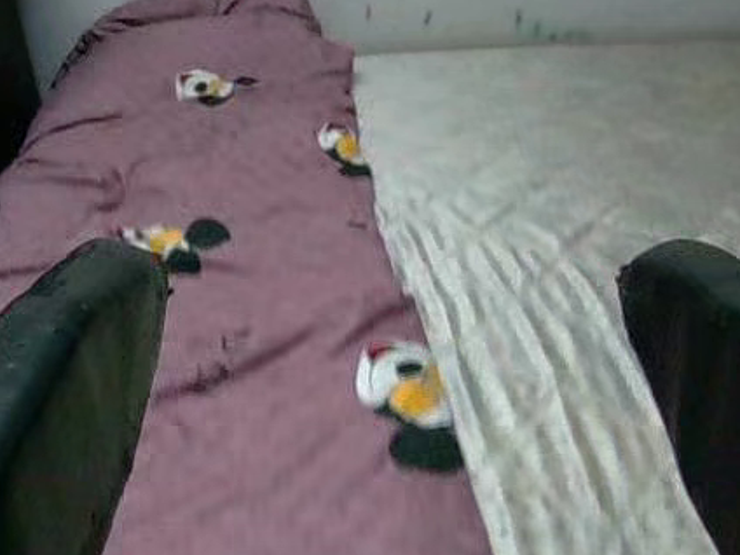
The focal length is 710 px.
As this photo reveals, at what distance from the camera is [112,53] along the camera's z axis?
1138 millimetres

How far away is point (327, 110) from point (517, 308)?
487 millimetres

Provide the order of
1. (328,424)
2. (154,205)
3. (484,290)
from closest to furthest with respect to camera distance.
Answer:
(328,424)
(484,290)
(154,205)

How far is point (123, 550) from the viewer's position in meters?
0.434

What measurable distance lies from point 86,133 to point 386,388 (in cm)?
64.9

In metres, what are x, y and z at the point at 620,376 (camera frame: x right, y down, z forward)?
(0.202, 0.079, 0.593)

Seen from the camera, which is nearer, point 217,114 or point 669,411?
point 669,411

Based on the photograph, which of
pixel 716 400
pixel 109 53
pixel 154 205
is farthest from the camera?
pixel 109 53

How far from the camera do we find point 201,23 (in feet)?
3.958

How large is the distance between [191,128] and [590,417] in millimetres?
674

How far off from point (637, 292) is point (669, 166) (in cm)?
89.3

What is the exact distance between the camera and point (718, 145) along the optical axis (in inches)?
38.15

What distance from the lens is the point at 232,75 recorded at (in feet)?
3.693

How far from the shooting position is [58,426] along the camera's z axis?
2.60 inches

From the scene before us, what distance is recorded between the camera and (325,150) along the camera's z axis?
905mm

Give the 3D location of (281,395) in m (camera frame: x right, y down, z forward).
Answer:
(-0.068, 0.089, 0.549)

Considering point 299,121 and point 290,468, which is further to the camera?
point 299,121

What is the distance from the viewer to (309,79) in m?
1.113

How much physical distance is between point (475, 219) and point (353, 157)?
0.622 feet

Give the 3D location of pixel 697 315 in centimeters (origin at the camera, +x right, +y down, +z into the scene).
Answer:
(3.8, 0.4, 8.5)

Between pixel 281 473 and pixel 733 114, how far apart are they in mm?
910

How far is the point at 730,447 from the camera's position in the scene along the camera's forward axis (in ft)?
0.266
